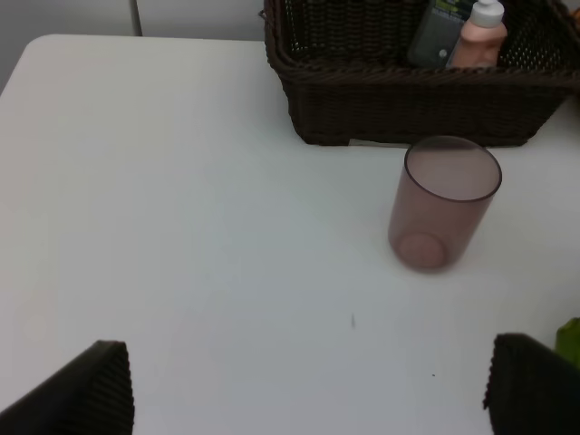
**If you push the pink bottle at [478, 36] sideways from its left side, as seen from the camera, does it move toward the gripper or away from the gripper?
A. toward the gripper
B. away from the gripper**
B

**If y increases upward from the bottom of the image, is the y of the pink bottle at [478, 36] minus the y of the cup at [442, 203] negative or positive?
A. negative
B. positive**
B

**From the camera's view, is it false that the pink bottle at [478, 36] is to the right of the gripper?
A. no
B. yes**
A

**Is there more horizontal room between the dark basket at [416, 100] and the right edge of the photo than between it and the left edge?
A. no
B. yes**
A

